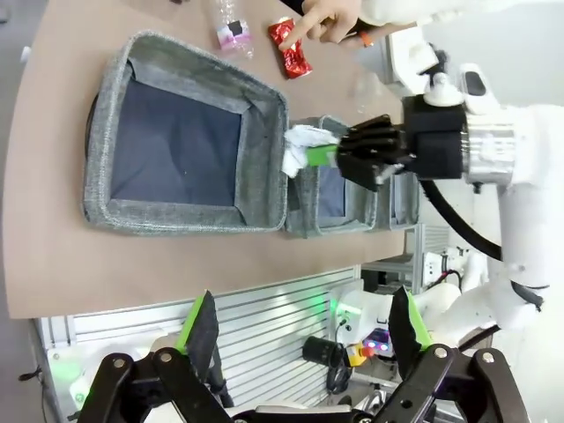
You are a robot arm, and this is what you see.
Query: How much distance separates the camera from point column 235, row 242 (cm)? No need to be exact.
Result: Looks like 52 cm.
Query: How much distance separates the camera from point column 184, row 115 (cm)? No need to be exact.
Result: Looks like 43 cm.
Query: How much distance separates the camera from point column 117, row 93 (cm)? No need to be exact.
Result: Looks like 28 cm.
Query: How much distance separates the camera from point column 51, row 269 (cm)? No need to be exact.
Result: Looks like 29 cm.
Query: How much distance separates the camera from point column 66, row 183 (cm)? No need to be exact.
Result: Looks like 31 cm.
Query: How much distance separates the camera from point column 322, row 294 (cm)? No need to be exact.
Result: Looks like 99 cm.
